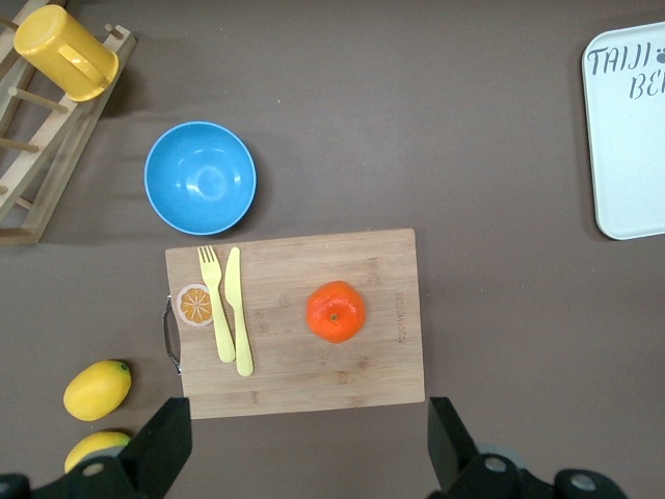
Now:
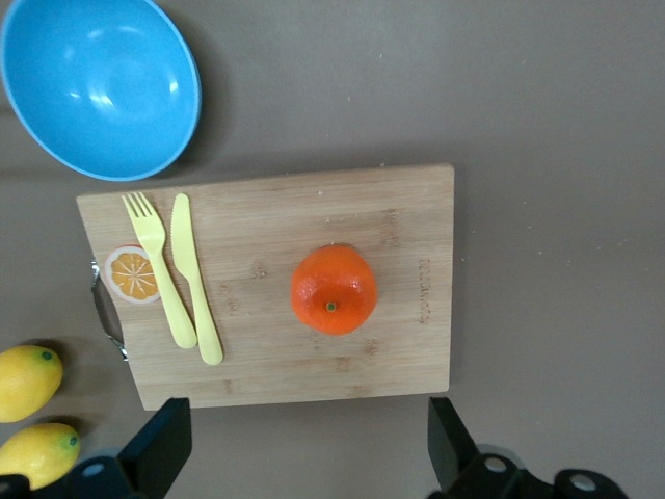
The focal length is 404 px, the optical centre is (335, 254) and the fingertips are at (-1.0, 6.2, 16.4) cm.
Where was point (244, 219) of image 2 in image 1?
[276, 265]
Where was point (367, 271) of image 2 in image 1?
[359, 298]
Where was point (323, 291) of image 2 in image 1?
[328, 307]
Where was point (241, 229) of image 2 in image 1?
[273, 271]
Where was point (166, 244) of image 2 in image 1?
[221, 282]
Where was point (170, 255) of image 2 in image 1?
[223, 290]
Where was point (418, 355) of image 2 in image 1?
[399, 369]
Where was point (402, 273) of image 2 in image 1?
[384, 304]
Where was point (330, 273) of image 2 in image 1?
[333, 294]
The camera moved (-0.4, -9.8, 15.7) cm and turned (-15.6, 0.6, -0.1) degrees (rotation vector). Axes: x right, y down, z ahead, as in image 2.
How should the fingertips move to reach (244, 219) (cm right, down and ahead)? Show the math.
Match in image 1: (276, 265)
Lens distortion: small
Without the rotation = (276, 265) rotated by (15.6, -0.6, 0.1) degrees = (270, 153)
Shift in y = 153 − 219 = -66 px
Pixels from centre = 153 − 254 = -101 px
Depth = (focal length × move down − pixels from centre × move ahead) ÷ shift = (404 × (-9.8) − (-101) × 15.7) ÷ (-66) = (-3959.2 − (-1585.7)) ÷ (-66) = -2373.5 ÷ (-66) = 36.0 cm
Right of the camera = (x − centre x) × depth ÷ focal length = (244 − 335) × 36.0 ÷ 404 = -8.1 cm
Down from the camera = (y − centre y) × depth ÷ focal length = (219 − 254) × 36.0 ÷ 404 = -3.1 cm
From the fingertips = (right, down, depth) − fingertips = (-8.1, -3.1, 36.0) − (-1.0, 6.2, 16.4) = (-7.1, -9.3, 19.6) cm
Between the fingers? no
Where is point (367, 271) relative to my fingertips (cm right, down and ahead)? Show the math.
Match in image 1: (359, 298)
Lens distortion: small
Without the rotation = (359, 298) rotated by (15.6, -0.6, 0.1) degrees = (355, 187)
Shift in y = 187 − 271 = -84 px
Pixels from centre = 187 − 254 = -67 px
Depth = (focal length × move down − pixels from centre × move ahead) ÷ shift = (404 × (-9.8) − (-67) × 15.7) ÷ (-84) = (-3959.2 − (-1051.9)) ÷ (-84) = -2907.3 ÷ (-84) = 34.6 cm
Right of the camera = (x − centre x) × depth ÷ focal length = (367 − 335) × 34.6 ÷ 404 = 2.7 cm
Down from the camera = (y − centre y) × depth ÷ focal length = (271 − 254) × 34.6 ÷ 404 = 1.5 cm
From the fingertips = (right, down, depth) − fingertips = (2.7, 1.5, 34.6) − (-1.0, 6.2, 16.4) = (3.7, -4.7, 18.2) cm
Between the fingers? no
